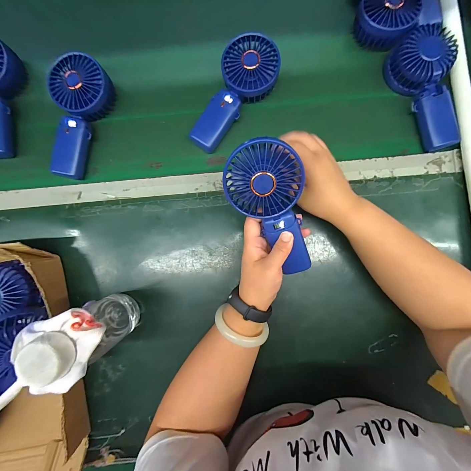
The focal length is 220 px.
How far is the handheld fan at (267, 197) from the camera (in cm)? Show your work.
Edges: (274, 138), (284, 274)
Physical span ≈ 16.6 cm
Span in pixels = √((284 - 274)² + (274 - 138)²) = 136 px
Distance = focal length × physical span / span in pixels = 220 × 16.6 / 136 = 26.9 cm
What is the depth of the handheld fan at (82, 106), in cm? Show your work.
Edges: (76, 51), (81, 179)
Physical span ≈ 20.5 cm
Span in pixels = √((81 - 76)² + (179 - 51)²) = 128 px
Distance = focal length × physical span / span in pixels = 220 × 20.5 / 128 = 35.2 cm
